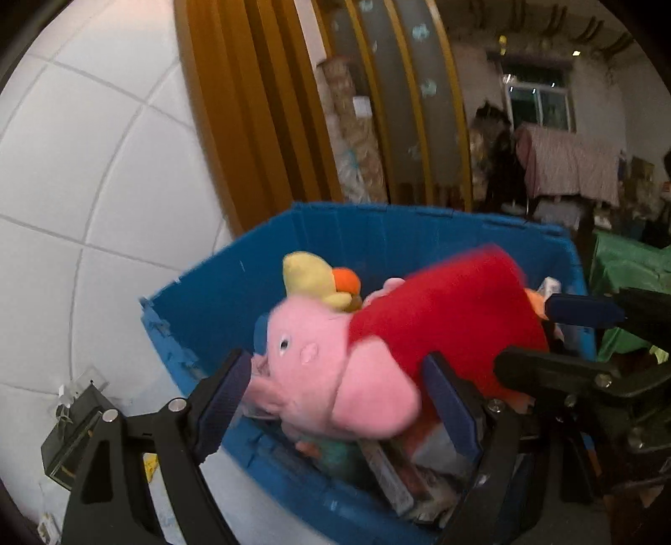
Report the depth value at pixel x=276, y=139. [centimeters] Approximately 70.1 cm.
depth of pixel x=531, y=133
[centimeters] Approximately 200.2 cm.
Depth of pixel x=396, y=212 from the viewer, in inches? Approximately 16.5 in.
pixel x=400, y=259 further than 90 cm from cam No.
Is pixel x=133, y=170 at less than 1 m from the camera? Yes.
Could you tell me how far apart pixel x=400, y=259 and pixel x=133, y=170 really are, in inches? Approximately 27.8 in.
